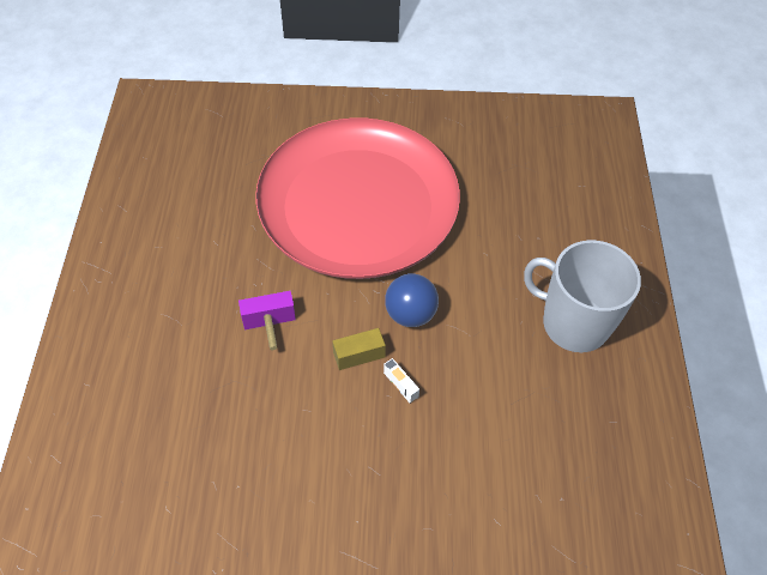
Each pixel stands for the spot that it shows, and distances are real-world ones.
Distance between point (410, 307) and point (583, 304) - 20.2 centimeters
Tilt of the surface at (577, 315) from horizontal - 89°
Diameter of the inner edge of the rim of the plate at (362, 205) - 27.5 centimeters
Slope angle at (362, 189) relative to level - 0°
